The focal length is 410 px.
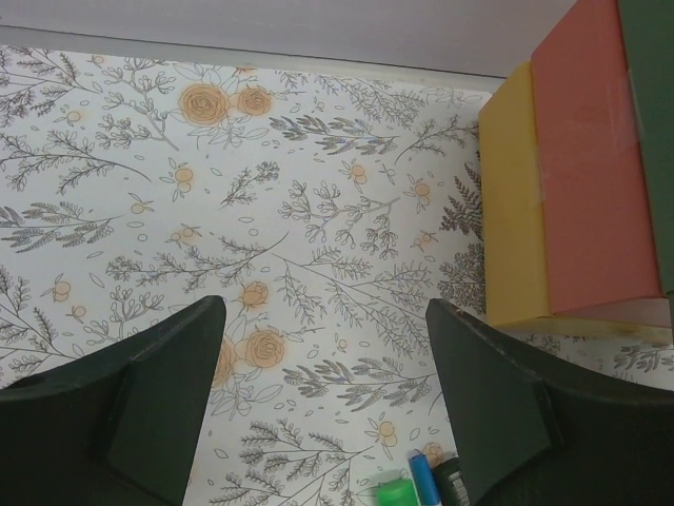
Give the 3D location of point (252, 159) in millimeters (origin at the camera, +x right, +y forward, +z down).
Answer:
(-61, 330, -78)

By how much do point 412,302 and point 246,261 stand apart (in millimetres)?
131

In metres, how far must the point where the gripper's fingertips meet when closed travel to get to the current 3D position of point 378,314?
0.173

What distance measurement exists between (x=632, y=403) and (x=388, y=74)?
1.303 feet

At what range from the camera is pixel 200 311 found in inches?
4.95

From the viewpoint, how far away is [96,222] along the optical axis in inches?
11.56

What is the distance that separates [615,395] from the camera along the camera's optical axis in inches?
2.51

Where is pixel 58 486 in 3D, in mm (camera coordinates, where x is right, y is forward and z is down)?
(-43, 64, 36)

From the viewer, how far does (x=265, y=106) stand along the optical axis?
34.6 centimetres

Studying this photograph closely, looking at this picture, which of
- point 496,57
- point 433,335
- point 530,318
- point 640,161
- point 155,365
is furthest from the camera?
point 496,57

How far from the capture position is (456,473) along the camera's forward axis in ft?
0.931

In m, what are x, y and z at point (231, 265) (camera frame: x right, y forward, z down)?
(-0.072, 0.304, 0.006)

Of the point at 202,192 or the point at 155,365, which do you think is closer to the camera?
the point at 155,365

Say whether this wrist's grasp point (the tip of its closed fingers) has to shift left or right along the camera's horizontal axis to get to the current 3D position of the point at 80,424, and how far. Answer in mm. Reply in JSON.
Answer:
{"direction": "left", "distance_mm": 38}

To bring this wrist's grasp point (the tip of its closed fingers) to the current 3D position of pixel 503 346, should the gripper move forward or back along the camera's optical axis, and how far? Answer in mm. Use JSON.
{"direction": "back", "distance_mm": 51}

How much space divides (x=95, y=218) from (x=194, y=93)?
12.8cm

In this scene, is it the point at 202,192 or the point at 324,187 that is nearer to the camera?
the point at 202,192

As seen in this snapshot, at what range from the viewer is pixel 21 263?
277 millimetres

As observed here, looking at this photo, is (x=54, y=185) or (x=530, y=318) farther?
(x=54, y=185)

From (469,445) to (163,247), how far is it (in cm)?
25.3

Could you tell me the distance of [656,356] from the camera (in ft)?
1.164

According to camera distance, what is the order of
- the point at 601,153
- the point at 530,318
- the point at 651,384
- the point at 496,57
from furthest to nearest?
the point at 496,57, the point at 651,384, the point at 530,318, the point at 601,153

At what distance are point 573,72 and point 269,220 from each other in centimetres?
22.9

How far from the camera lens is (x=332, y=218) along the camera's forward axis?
0.330m

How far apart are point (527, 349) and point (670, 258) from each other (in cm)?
14.0

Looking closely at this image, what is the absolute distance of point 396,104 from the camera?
1.224 feet

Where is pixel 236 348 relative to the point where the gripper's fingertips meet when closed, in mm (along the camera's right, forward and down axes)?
(-63, 140, 46)
